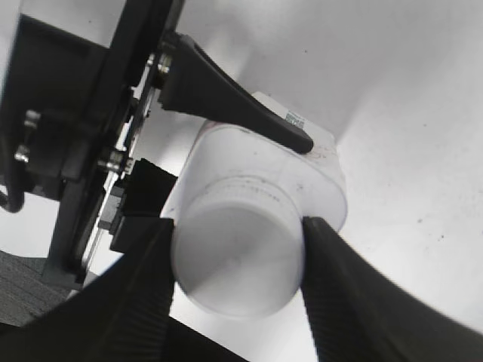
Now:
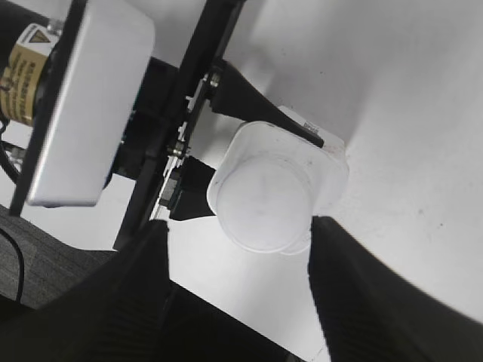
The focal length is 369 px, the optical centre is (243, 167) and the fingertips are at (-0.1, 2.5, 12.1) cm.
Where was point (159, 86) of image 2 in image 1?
[79, 75]
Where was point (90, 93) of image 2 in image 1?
out of view
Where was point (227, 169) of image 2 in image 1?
[187, 194]
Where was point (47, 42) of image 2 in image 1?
out of view
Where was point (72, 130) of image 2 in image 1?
out of view
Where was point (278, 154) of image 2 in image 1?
[257, 174]
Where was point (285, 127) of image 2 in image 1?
[265, 133]
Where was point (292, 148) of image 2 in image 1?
[276, 165]
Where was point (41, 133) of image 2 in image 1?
out of view
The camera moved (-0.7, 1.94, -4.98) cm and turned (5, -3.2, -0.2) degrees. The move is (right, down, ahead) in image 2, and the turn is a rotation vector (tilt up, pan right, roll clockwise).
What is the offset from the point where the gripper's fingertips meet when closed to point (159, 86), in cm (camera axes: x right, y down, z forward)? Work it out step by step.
Same point in image 1: (79, 75)
Lens distortion: small
Without the rotation = (79, 75) rotated by (-5, 3.2, 0.2) degrees = (106, 110)
Parallax in x = 106 - 159 = -53 px
Pixels from centre = 106 - 243 = -137 px
Depth = (focal length * move right - pixels from centre * move ahead) / parallax = (369 * (-0.7) - (-137) * (-4.98)) / (-53) = (-258.3 - 682.26) / (-53) = -940.56 / (-53) = 17.7 cm
Right of the camera = (x - centre x) * depth / focal length = (159 - 243) * 17.7 / 369 = -4.0 cm
Down from the camera = (y - centre y) * depth / focal length = (86 - 167) * 17.7 / 369 = -3.9 cm
Offset = (right, down, depth) - fingertips = (-4.0, -3.9, 17.7) - (-0.1, 2.5, 12.1) = (-3.9, -6.4, 5.6) cm
Between the fingers? no
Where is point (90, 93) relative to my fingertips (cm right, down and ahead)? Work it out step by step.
Same point in image 1: out of view, so can't triangulate
Estimated depth ~ 11.7 cm
Right of the camera = (x - centre x) * depth / focal length = (90 - 243) * 11.7 / 369 = -4.9 cm
Down from the camera = (y - centre y) * depth / focal length = (93 - 167) * 11.7 / 369 = -2.3 cm
Offset = (right, down, depth) - fingertips = (-4.9, -2.3, 11.7) - (-0.1, 2.5, 12.1) = (-4.8, -4.8, -0.4) cm
Between the fingers? no
